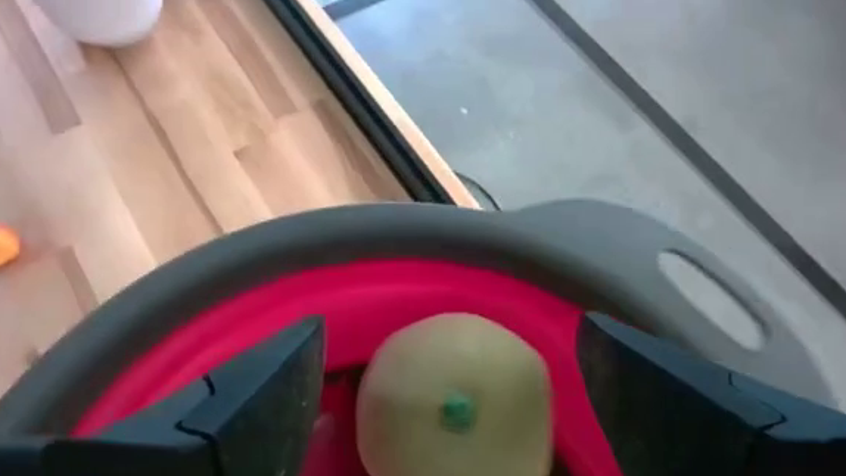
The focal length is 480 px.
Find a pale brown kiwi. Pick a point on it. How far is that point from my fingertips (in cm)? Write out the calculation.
Where the fingertips would meet: pixel (464, 339), depth ≈ 10.9 cm
Pale brown kiwi: pixel (454, 416), depth ≈ 10.0 cm
Ahead = object depth - fingertip depth = 10.0 - 10.9 = -0.9 cm
Right of the fingertips ≈ -0.3 cm
Down from the fingertips ≈ 1.5 cm
Straight-line distance = sqrt(ahead^2 + right^2 + down^2) = sqrt((-0.9)^2 + (-0.3)^2 + 1.5^2) = 1.8 cm
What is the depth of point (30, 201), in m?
0.349
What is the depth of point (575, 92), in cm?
151.8
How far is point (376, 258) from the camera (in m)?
0.137
